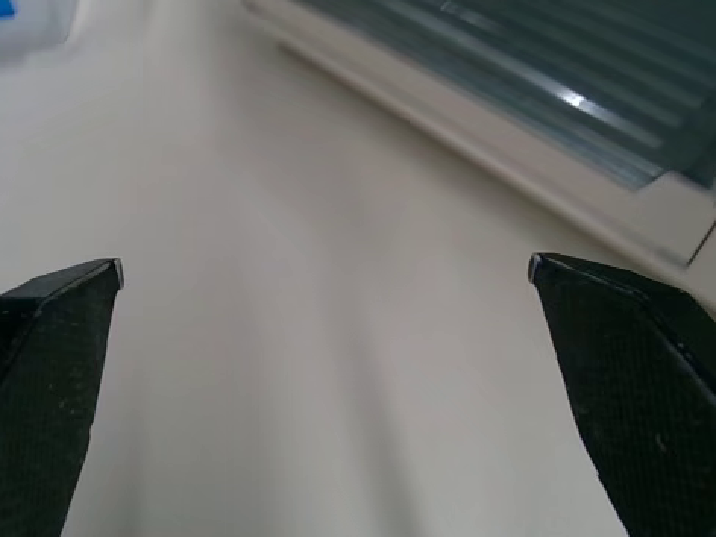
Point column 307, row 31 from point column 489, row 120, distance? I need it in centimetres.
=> The distance is about 11.3 centimetres.
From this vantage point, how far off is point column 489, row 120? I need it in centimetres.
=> The camera is 23.5 centimetres from point column 489, row 120.
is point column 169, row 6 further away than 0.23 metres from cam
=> Yes.
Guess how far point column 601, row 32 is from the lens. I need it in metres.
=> Close to 0.287 metres.
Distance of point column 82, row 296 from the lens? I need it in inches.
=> Approximately 3.3 inches.
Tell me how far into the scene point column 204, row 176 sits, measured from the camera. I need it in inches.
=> It's about 10.8 inches away.
